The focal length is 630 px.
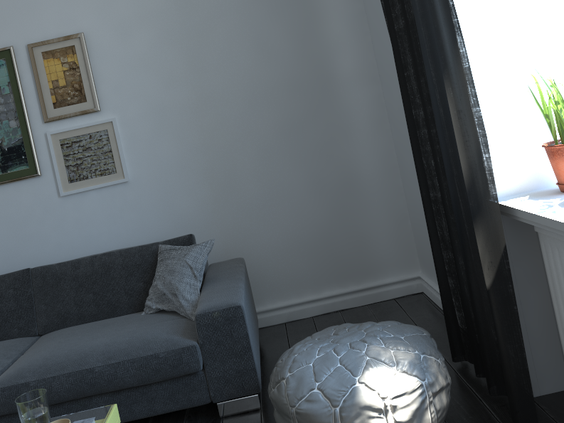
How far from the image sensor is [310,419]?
224 centimetres

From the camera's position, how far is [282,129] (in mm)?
3879

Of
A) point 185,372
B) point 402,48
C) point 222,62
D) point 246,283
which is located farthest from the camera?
point 222,62

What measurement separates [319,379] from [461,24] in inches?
55.0

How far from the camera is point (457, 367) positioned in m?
2.92

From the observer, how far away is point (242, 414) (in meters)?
2.89

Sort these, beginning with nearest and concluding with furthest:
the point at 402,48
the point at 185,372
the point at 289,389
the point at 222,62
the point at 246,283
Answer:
the point at 289,389 → the point at 402,48 → the point at 185,372 → the point at 246,283 → the point at 222,62

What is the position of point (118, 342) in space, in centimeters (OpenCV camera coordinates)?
(-76, 60, 296)

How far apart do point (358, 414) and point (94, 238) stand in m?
2.29

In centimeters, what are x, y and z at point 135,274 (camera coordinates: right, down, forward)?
(-81, 34, 352)

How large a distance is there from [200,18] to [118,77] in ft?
2.08

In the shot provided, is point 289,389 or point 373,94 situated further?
point 373,94

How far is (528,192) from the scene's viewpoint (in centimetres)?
241

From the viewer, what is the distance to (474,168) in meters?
2.18

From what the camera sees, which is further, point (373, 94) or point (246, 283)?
point (373, 94)

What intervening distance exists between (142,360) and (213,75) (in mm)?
1801

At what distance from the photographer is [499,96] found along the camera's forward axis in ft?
7.78

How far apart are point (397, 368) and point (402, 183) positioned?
1.87m

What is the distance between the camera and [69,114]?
3.77 metres

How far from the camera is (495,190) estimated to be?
2.18m

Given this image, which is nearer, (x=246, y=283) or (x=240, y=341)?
(x=240, y=341)

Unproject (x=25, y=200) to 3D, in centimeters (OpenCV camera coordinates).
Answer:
(-159, -7, 385)

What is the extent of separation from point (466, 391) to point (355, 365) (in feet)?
2.16
